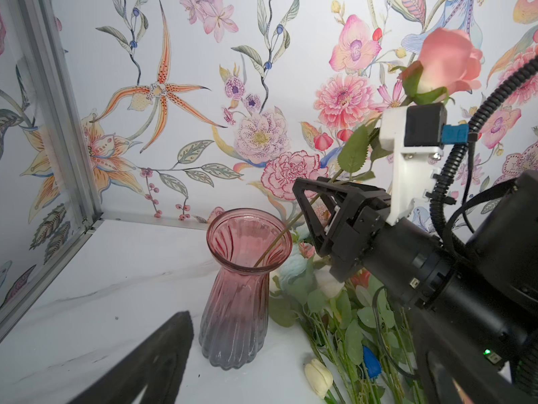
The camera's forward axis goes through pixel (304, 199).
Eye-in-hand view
[request] Compute the offset of the pink vase from the fingertips (where they meet when closed) in the camera frame, x right, y down, z forward, in cm.
[reply] (-7.7, -0.9, 20.0)
